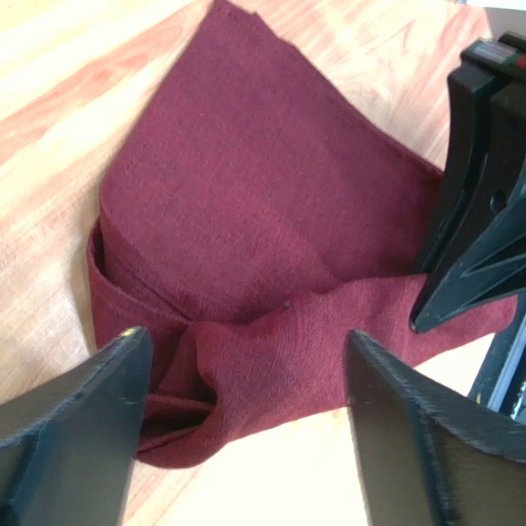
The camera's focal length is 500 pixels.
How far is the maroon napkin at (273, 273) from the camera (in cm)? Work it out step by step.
Actual size ≈ 17.5 cm
Edges: (173, 67), (339, 407)
Apparent size = √((339 - 173)² + (407 - 67)²) = 378 px
Depth = focal length × actual size / apparent size = 500 × 17.5 / 378 = 23.1 cm
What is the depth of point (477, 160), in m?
0.218
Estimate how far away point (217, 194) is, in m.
0.238
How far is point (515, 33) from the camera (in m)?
0.193
